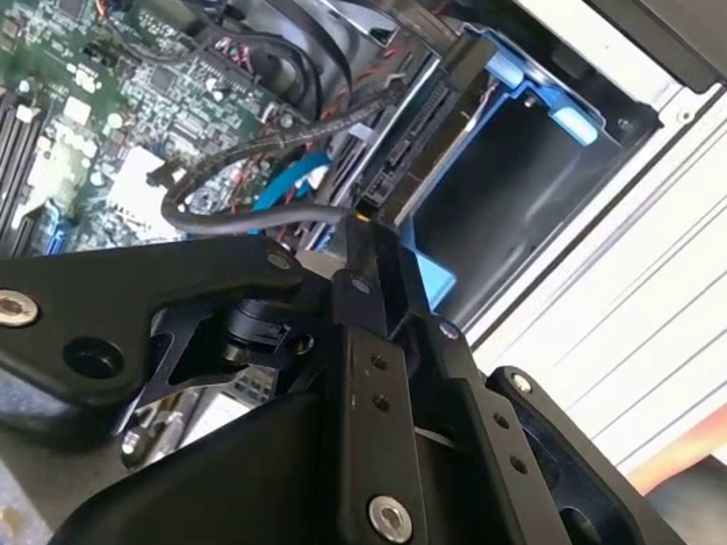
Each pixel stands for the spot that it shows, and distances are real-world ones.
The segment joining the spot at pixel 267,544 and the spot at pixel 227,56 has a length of 0.288m.
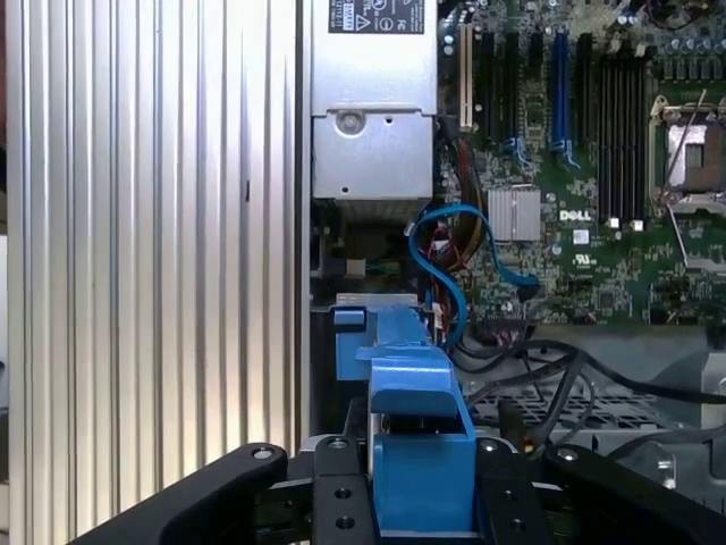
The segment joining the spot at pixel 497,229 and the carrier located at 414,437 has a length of 0.299m.
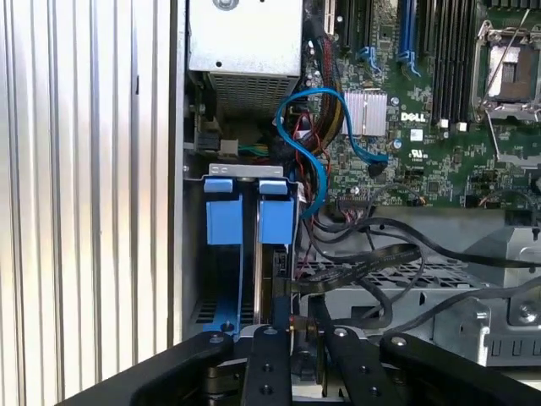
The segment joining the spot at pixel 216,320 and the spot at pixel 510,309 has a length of 0.249m.
